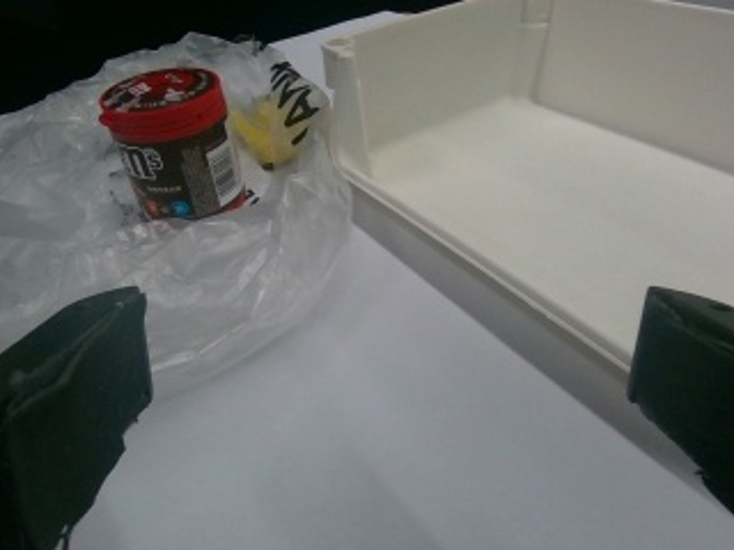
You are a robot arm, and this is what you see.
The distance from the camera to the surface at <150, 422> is 191 millimetres.
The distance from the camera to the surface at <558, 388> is 199 millimetres.
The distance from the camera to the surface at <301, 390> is 202 millimetres.
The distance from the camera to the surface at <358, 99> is 279 millimetres.
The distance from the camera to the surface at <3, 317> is 203 millimetres.
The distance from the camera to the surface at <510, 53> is 371 millimetres.
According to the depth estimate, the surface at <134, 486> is 173 millimetres from the camera.
